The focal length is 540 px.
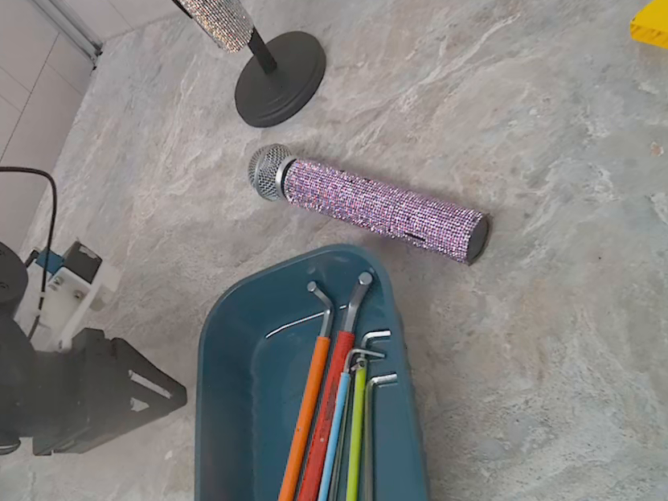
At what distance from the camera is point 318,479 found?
16.15 inches

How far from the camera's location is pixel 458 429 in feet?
1.304

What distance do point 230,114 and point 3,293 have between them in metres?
0.439

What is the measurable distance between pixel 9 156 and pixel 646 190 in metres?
0.863

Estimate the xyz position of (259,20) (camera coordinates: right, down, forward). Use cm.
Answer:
(-10.7, -28.6, 75.7)

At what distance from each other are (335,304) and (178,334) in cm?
19.5

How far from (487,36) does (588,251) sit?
0.236 m

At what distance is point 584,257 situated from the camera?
1.361 ft

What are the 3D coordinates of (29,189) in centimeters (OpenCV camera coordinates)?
(-50.9, -9.3, 85.6)

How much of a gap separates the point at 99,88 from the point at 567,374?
82.8 centimetres

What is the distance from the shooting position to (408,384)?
369 mm

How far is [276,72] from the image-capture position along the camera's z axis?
2.170 ft

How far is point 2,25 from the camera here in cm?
83.5

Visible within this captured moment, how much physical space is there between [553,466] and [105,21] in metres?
0.915

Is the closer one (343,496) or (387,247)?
(343,496)

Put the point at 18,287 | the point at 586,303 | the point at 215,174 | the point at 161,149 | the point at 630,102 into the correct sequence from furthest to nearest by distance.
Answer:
the point at 161,149, the point at 215,174, the point at 630,102, the point at 586,303, the point at 18,287

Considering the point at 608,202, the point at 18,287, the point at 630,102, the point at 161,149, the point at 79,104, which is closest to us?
the point at 18,287

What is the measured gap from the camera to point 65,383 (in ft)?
1.150

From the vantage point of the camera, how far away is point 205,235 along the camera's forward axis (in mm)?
610

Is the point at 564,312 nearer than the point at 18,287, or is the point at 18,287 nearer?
the point at 18,287

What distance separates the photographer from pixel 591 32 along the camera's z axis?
1.640 feet

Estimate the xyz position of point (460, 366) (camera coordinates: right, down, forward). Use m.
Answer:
(0.093, 0.084, 0.419)

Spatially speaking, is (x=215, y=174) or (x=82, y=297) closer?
(x=82, y=297)
